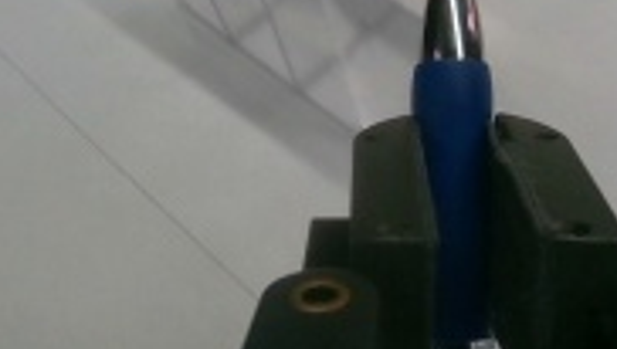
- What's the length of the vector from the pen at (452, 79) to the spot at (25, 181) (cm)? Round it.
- 24 centimeters.
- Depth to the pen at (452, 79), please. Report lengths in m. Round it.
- 0.10 meters.
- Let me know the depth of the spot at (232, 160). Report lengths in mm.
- 284 millimeters.
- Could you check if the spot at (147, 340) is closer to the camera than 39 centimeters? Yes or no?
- Yes.
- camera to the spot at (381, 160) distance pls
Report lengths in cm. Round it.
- 9 centimeters.
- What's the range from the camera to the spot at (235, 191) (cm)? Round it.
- 28 centimeters.
